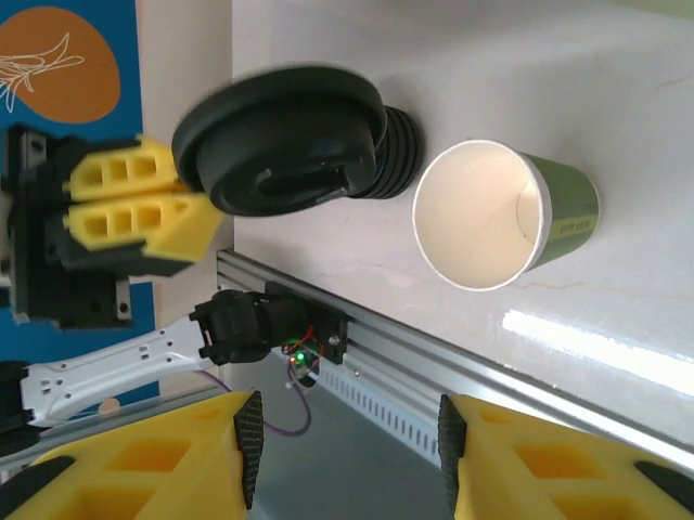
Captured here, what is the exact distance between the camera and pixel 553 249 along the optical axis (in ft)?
0.792

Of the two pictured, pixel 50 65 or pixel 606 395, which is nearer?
pixel 606 395

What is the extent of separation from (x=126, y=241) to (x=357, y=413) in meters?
0.424

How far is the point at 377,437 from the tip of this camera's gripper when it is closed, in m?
0.453

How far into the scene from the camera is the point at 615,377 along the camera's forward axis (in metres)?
0.294

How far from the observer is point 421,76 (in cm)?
40.0

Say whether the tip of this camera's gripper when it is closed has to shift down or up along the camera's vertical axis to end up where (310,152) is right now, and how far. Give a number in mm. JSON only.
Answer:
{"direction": "up", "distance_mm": 71}

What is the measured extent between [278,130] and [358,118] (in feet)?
0.101

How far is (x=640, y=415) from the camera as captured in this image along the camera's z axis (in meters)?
0.284

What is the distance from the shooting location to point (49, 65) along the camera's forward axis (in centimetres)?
62.4

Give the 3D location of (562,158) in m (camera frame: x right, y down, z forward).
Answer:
(0.158, -0.073, 0.307)

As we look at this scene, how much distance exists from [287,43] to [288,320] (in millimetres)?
371

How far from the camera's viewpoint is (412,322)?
443mm

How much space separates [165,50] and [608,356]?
30.56 inches

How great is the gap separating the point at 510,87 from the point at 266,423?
25.72 inches

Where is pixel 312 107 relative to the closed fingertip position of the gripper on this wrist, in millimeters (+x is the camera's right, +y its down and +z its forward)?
(-12, -86, 51)

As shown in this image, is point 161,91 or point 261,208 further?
point 161,91

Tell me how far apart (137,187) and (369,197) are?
0.254m

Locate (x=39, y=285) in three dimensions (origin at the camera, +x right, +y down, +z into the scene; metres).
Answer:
(-0.134, 0.011, 0.185)

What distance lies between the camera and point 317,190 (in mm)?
184

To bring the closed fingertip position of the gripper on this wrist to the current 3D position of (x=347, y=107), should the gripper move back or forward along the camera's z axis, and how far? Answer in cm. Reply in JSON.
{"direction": "forward", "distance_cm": 5.7}

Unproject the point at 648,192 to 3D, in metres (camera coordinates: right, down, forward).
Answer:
(0.193, -0.043, 0.267)

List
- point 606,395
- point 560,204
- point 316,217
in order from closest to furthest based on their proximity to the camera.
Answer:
point 560,204
point 606,395
point 316,217

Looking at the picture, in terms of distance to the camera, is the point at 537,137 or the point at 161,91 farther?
the point at 161,91

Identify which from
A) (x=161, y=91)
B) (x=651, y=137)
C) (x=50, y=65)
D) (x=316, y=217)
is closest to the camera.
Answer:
(x=651, y=137)

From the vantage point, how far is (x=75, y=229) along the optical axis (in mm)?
182

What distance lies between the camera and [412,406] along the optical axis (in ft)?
1.502
